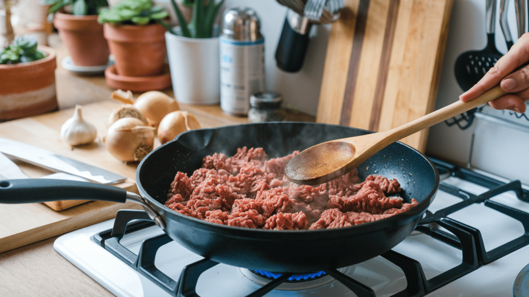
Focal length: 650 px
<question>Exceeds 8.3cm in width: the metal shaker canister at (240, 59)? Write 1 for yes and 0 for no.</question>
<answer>0</answer>
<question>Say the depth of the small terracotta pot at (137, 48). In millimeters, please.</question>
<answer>1006mm</answer>
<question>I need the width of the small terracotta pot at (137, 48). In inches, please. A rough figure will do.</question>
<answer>4in</answer>
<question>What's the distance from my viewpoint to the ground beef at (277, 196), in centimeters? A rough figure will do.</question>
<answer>62cm</answer>
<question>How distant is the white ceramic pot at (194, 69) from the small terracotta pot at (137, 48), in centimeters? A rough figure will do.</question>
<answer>11cm</answer>
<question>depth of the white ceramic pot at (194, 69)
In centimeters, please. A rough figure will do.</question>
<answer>95cm</answer>
